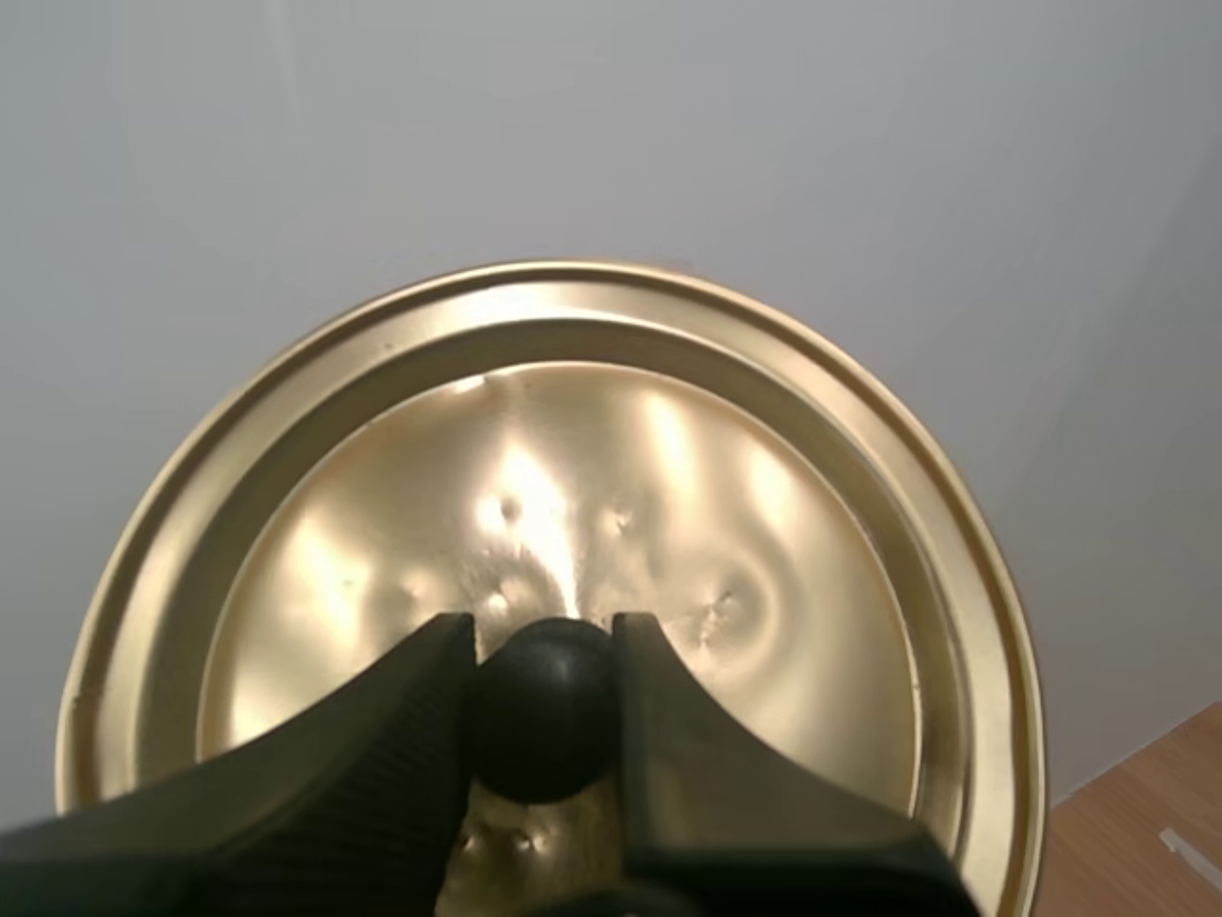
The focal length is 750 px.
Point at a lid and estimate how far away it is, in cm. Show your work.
Position in the image: (516, 444)
Edges: (136, 513), (1020, 611)
Span in pixels = sqrt((1020 - 136)**2 + (611 - 513)**2) = 889 px
True span ~ 15.8 cm
Depth = focal length * true span / span in pixels = 750 * 15.8 / 889 = 13.3 cm
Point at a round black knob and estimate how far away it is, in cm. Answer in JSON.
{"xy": [541, 702], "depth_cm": 11.4}
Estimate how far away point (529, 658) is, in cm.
11.6
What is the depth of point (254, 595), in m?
0.141
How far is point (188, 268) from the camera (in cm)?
32.0
